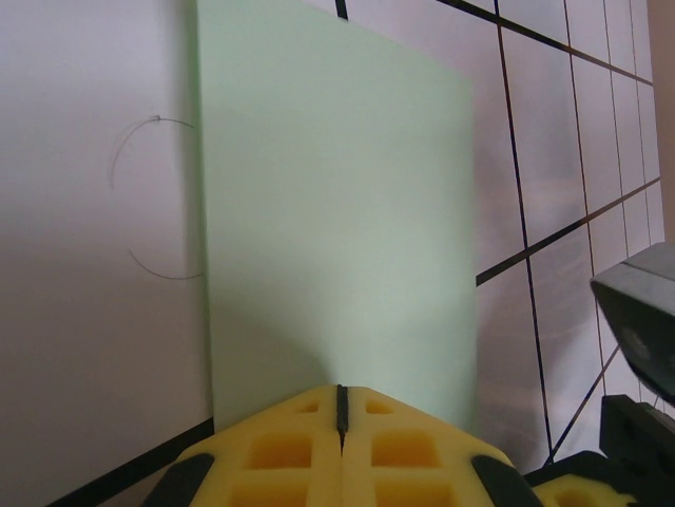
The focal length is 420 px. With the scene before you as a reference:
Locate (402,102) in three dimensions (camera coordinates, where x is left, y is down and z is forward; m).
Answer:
(-0.018, -0.041, 0.112)

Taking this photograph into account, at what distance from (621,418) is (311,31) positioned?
0.16 m

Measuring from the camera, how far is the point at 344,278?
0.314 ft

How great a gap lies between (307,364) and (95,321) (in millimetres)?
42

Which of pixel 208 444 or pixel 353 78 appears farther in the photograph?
pixel 353 78

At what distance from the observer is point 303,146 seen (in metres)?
0.09

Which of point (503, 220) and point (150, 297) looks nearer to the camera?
point (150, 297)

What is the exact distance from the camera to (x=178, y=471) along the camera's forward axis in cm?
6.0

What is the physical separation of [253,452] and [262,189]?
0.05 m

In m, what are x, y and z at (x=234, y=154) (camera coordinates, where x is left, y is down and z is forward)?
(0.018, -0.019, 0.076)

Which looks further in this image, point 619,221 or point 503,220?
point 619,221

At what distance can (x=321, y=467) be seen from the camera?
0.06m

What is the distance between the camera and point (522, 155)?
0.17 m

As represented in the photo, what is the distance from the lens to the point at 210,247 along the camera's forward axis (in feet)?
0.24

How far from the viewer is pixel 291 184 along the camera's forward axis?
8.5 centimetres

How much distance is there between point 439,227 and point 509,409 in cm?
8.1

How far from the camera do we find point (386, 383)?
105mm

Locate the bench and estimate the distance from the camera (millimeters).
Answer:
[95,317], 60 millimeters
